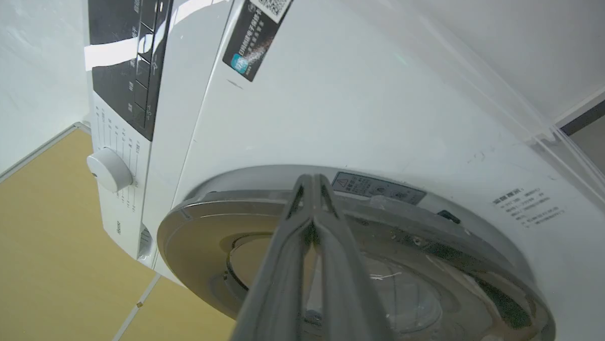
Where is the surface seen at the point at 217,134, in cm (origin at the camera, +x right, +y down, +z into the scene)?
(-7.7, -3.3, 22.5)

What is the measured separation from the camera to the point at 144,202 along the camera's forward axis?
1.160 ft

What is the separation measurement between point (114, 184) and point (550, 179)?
0.431m

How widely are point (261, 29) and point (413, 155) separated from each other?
0.137 m

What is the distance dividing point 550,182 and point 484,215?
0.169 feet

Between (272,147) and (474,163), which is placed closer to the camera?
(474,163)

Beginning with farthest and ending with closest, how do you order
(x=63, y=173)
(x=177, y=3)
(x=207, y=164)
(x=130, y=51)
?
(x=63, y=173), (x=207, y=164), (x=130, y=51), (x=177, y=3)

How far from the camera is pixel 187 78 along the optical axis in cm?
19.7

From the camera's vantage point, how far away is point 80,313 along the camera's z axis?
84.2 cm

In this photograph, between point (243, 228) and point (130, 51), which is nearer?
point (130, 51)

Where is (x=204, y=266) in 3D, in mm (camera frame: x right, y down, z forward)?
(-146, 142, 371)

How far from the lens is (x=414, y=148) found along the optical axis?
0.178 metres

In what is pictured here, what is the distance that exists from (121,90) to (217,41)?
0.129 meters

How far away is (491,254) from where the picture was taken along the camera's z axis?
0.170 m

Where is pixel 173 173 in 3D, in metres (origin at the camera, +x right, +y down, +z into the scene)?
(-0.146, 0.003, 0.283)

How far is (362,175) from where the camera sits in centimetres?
20.5

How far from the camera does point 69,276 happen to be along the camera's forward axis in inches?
34.64

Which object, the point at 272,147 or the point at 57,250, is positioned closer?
the point at 272,147

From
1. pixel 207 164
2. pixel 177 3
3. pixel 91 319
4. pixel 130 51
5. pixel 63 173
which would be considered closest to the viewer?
pixel 177 3

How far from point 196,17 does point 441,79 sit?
0.535ft

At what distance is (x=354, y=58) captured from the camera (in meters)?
0.149

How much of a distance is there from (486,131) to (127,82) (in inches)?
11.47

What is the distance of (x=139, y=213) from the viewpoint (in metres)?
0.383
